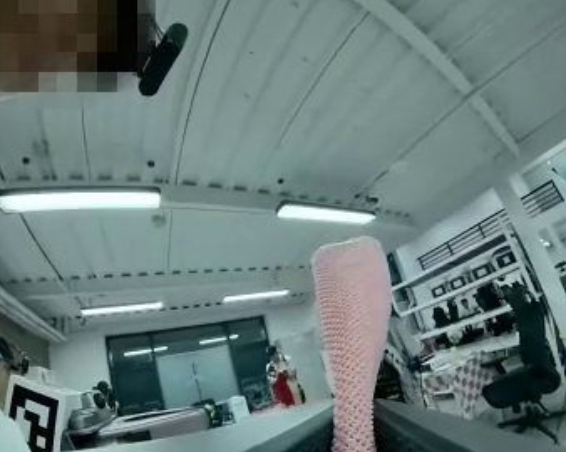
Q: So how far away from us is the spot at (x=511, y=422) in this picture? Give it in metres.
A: 1.036 m
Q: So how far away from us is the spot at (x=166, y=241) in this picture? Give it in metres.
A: 3.099 m
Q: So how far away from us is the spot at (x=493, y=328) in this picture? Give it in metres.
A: 2.895 m
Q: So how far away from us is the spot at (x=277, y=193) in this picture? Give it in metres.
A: 2.791 m
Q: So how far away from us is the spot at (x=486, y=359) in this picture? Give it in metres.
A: 1.518 m
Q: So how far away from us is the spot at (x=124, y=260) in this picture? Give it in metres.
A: 3.212 m
